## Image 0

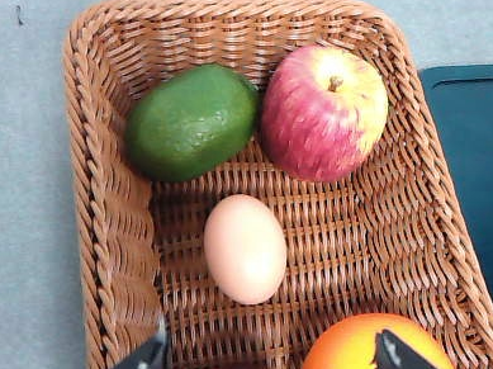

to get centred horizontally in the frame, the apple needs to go left.
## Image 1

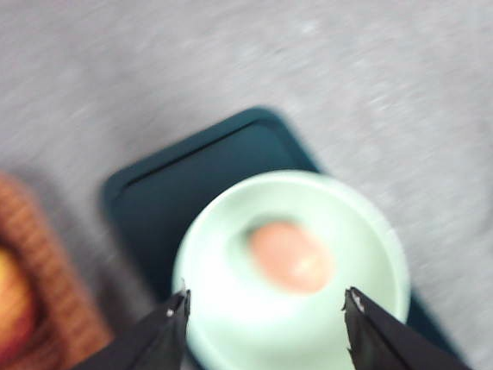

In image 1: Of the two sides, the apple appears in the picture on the left.
